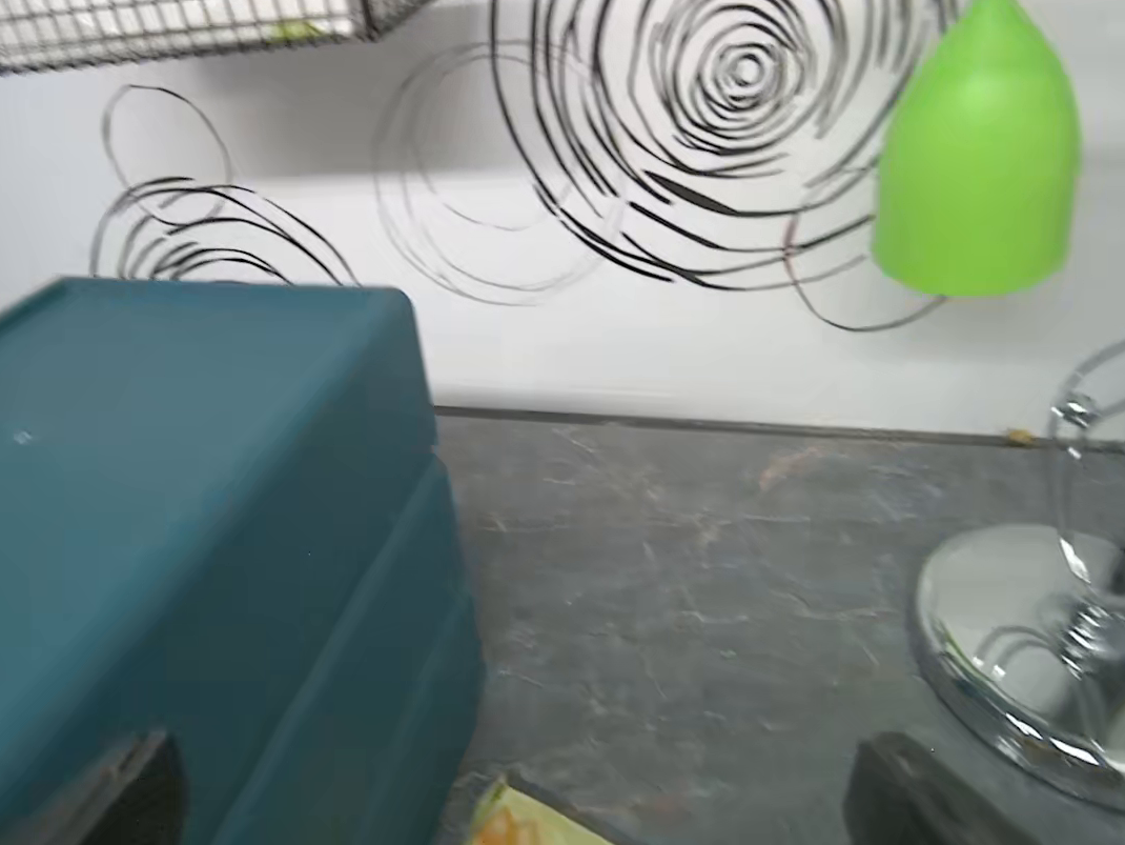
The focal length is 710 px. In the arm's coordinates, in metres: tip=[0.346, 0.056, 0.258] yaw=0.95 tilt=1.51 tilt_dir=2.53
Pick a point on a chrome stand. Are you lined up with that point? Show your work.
Chrome stand: at (1097, 668)
Where the gripper would land, going straight down: below the picture
Offset right in the picture ≈ 0.244 m
Offset up in the picture ≈ 0.170 m
Picture right, in the arm's axes = (cos(yaw), sin(yaw)) = (cos(0.95), sin(0.95)) = (0.582, 0.813)
Picture up, in the arm's axes = (-sin(yaw), cos(yaw)) = (-0.813, 0.582)
Move = offset right × picture right + offset up × picture up = 0.244 × (0.582, 0.813) + 0.170 × (-0.813, 0.582) = (0.004, 0.297) m
Target = tip + move = (0.346, 0.056) + (0.004, 0.297) = (0.350, 0.353) m
Length of the move = √(0.004² + 0.297²) = 0.297 m
Lined up (within 0.02 m)? 0.297 ≥ 0.02, so no
